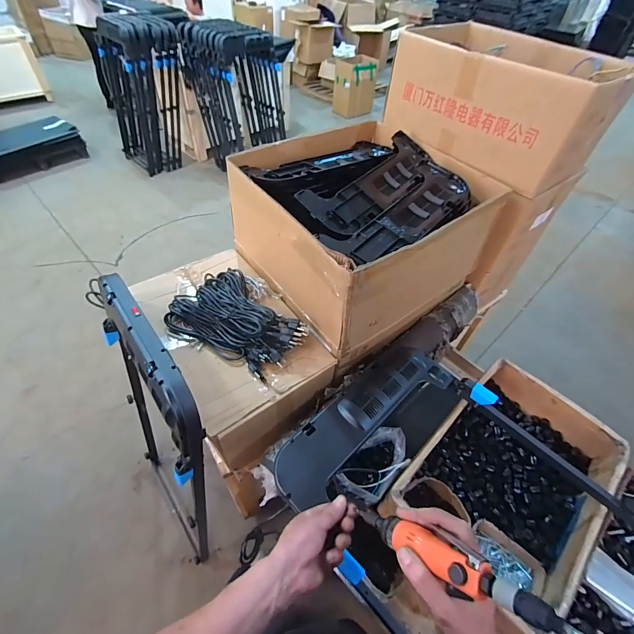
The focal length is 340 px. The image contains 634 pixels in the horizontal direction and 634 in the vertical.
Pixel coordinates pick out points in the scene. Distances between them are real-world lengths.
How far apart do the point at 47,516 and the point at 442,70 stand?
6.900 feet

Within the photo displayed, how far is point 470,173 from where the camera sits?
0.978 meters

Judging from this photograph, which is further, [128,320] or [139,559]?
[139,559]

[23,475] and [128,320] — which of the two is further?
[23,475]

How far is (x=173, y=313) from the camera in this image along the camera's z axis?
90.6 centimetres

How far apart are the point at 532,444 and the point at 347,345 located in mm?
460

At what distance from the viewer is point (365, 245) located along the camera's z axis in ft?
2.542

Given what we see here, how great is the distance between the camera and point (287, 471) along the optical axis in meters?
0.682

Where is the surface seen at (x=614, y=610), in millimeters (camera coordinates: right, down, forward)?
(602, 596, 688)

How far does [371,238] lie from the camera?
31.00 inches

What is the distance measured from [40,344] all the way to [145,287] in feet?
4.753

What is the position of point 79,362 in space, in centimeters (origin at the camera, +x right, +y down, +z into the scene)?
(-128.6, 24.8, 183.7)

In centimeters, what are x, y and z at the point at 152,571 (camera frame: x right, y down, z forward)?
(-61.3, 94.7, 125.1)

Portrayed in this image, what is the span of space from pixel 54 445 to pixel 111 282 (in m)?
1.215

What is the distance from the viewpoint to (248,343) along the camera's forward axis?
0.858 metres

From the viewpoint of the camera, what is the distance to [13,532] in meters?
1.357

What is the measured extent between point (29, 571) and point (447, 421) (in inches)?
64.72

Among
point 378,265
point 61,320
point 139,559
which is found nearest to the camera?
point 378,265

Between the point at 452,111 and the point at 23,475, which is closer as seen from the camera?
the point at 452,111

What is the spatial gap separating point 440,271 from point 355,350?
30.8cm

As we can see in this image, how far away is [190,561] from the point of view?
1264mm

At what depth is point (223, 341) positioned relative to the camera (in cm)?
87.4

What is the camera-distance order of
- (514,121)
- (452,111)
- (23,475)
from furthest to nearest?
1. (23,475)
2. (452,111)
3. (514,121)
